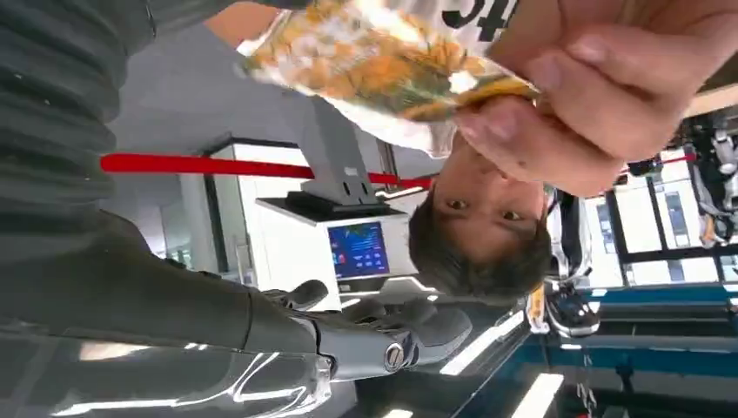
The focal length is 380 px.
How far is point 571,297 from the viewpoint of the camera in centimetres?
169.1

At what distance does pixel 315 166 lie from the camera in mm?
1281

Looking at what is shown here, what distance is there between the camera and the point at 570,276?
151.7 cm

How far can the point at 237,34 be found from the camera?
460 mm
